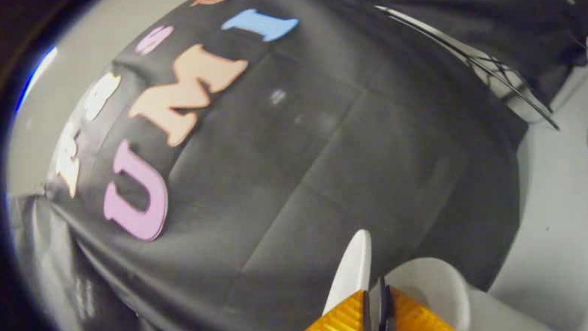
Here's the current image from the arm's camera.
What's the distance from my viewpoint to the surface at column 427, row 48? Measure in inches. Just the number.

28.1

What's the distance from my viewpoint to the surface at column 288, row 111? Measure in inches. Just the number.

27.2

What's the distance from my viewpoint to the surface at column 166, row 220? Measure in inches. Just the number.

27.5

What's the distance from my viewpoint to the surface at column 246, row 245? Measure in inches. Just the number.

25.5

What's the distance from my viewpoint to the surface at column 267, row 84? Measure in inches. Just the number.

28.4

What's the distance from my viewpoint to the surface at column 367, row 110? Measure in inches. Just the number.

25.7

